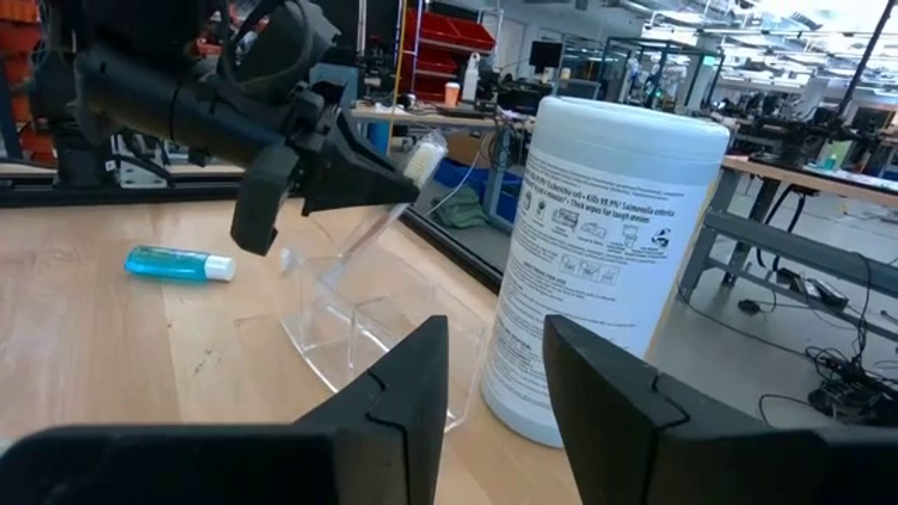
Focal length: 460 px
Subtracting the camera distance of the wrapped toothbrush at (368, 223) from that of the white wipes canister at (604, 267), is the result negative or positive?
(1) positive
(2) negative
(2) negative
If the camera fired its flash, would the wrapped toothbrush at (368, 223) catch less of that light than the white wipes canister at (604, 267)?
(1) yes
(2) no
(1) yes
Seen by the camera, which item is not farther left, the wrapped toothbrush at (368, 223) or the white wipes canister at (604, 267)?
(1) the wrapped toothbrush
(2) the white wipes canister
(2) the white wipes canister
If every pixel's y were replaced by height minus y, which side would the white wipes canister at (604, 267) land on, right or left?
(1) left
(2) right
(2) right
